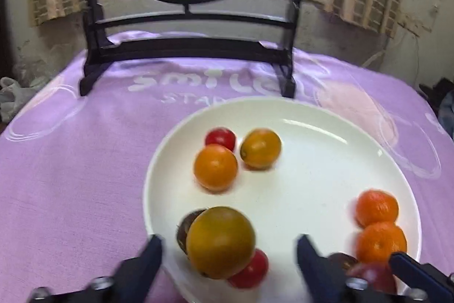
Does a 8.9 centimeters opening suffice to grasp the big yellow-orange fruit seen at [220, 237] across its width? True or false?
true
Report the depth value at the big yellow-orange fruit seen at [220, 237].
0.109 meters
